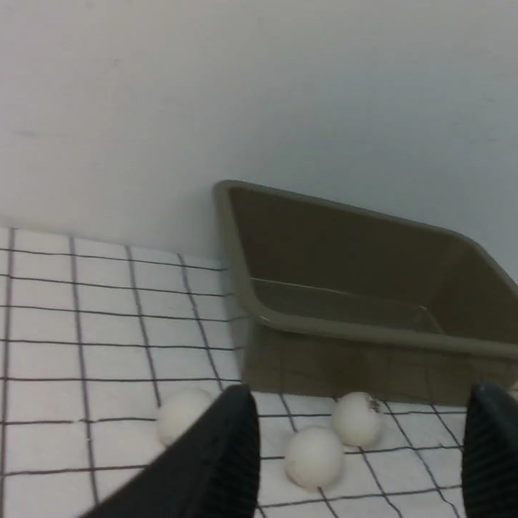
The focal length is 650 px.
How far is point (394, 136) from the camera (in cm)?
65.0
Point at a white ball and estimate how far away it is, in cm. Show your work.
Pixel: (315, 447)
Endpoints: (314, 426), (314, 487)
Size in pixels = 487 − 426 = 61 px
True size ≈ 3.9 cm
Depth = focal length × true size ÷ size in pixels = 650 × 3.9 ÷ 61 = 41.6 cm
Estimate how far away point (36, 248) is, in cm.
55.8
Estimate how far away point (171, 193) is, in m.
0.604
